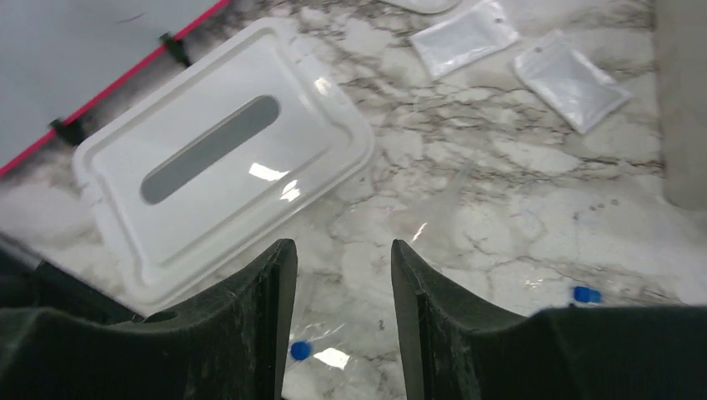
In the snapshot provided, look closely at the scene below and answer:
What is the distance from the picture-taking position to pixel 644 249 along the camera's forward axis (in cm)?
30.0

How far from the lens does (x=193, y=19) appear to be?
39.3cm

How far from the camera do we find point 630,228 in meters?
0.306

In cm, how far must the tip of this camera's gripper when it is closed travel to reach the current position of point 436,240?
19.7

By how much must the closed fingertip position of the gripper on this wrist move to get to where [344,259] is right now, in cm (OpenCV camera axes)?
(-0.5, 3.5, 18.9)

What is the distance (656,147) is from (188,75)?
0.467m

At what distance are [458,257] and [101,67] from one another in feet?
1.374

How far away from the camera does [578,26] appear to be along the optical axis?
357 mm

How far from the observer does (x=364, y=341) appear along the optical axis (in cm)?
31.7

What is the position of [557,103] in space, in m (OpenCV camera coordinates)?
(0.189, -0.092, 0.336)

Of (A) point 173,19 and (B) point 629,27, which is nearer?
(B) point 629,27

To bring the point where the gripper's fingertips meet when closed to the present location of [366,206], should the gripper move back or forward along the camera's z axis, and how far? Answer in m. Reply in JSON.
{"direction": "forward", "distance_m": 0.198}

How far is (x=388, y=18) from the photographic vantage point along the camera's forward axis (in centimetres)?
39.3

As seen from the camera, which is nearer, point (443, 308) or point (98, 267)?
point (443, 308)

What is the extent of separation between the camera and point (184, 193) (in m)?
0.365

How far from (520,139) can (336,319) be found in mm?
239

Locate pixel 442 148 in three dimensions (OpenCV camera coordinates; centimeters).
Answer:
(8.4, -5.1, 34.9)

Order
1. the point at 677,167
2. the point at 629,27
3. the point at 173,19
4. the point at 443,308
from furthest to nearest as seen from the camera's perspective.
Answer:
1. the point at 173,19
2. the point at 629,27
3. the point at 677,167
4. the point at 443,308

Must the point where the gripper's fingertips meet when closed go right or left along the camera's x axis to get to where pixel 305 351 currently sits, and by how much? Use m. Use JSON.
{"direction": "left", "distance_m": 0.029}

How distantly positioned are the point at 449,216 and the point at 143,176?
1.034 feet

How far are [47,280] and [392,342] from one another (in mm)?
363

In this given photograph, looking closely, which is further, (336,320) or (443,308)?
(336,320)

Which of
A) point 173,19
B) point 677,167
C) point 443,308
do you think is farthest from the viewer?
point 173,19

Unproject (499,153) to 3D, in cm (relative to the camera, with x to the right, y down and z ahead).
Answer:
(13.5, -4.5, 33.9)

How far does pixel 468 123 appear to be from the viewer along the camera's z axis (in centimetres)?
35.1

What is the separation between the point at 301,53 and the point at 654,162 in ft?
1.151

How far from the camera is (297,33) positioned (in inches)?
15.56
